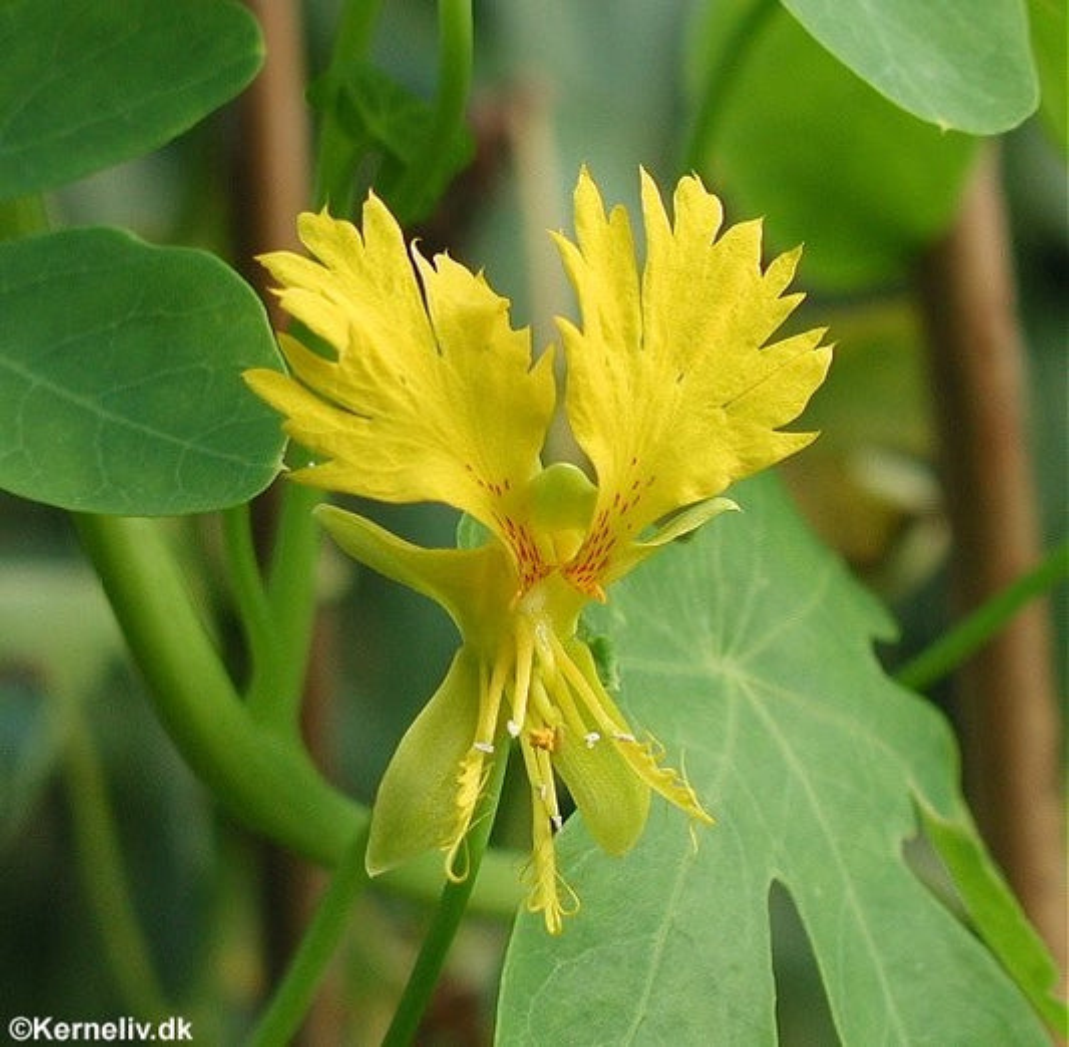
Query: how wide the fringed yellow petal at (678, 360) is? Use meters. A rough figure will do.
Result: around 0.01 meters
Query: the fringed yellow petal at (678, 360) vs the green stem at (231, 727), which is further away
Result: the green stem
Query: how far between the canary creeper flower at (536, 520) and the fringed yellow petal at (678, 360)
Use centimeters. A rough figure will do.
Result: around 1 centimeter
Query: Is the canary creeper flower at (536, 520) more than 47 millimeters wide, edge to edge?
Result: nope
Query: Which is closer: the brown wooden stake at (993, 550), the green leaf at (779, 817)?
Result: the green leaf
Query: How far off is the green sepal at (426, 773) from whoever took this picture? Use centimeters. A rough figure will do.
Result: around 13 centimeters
